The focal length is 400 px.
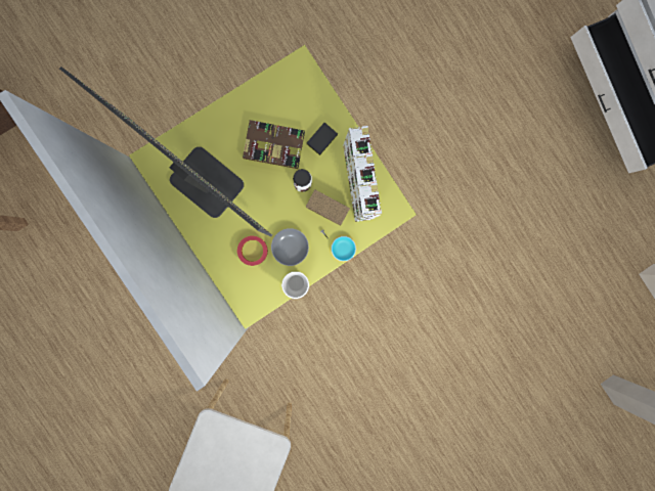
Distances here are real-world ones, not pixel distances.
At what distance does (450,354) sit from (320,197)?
1.43 metres

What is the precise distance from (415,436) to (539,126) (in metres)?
1.95

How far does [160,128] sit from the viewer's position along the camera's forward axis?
88.93 inches

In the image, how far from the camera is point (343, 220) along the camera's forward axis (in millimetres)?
1394

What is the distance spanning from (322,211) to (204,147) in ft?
1.56

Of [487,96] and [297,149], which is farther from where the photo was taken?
[487,96]

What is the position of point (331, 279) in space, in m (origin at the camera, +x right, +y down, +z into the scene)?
(0.020, 0.196, 2.298)

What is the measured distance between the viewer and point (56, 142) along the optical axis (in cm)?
92.6

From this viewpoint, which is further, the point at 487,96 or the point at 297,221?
the point at 487,96

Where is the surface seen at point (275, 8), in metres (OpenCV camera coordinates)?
(-0.296, -1.356, 2.305)

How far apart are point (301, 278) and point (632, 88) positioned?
2242 millimetres

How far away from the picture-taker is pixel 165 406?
2.24m

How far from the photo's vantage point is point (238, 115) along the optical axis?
1.43 meters

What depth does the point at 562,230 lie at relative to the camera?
7.799 ft

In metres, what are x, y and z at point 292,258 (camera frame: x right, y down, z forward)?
(-0.125, 0.045, 1.425)

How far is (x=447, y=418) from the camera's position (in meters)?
2.32

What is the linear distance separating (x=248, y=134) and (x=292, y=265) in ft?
1.58

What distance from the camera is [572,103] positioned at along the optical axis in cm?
239.3

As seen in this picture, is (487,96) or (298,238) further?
(487,96)

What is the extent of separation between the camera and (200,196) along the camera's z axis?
140.7cm

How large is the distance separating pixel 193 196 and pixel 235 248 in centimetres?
22.9
